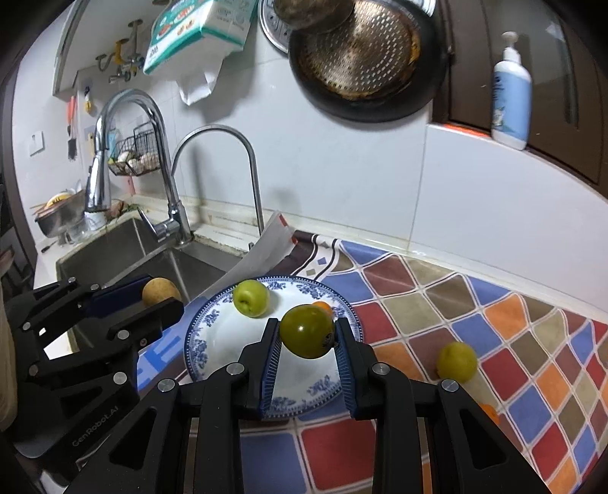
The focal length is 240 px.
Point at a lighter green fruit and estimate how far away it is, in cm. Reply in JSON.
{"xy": [250, 298], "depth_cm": 28.7}
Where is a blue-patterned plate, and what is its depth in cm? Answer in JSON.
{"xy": [201, 342], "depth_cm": 26.1}
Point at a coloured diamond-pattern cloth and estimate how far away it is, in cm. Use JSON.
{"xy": [494, 304], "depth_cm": 27.7}
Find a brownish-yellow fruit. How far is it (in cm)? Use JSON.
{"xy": [159, 290], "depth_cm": 13.4}
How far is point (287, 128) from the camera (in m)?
0.354
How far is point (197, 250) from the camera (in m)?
0.496
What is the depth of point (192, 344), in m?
0.255
